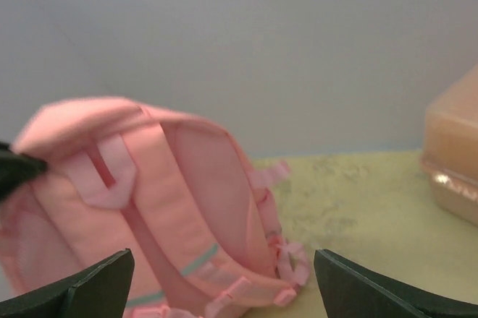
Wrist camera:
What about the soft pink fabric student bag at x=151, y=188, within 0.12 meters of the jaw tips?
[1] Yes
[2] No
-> 2
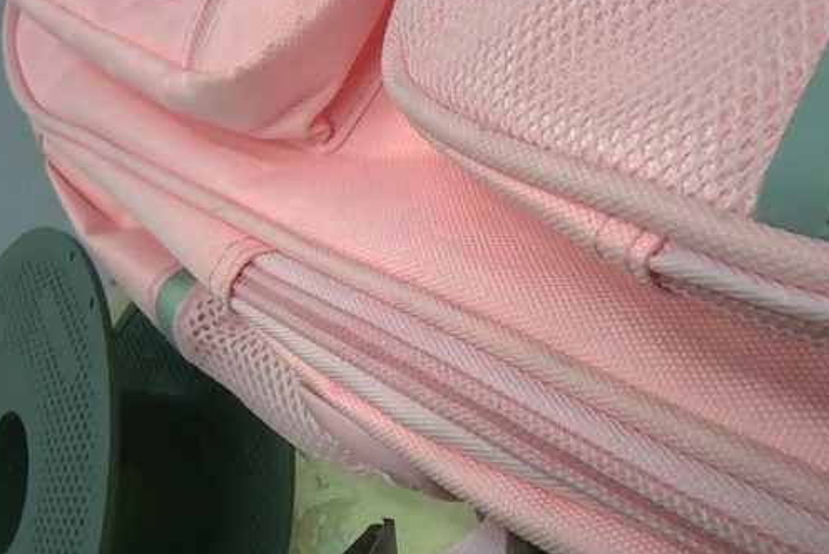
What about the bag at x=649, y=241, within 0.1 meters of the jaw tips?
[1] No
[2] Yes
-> 2
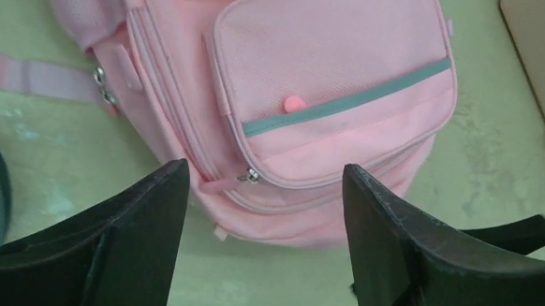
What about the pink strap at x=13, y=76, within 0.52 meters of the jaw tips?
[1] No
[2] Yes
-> 2
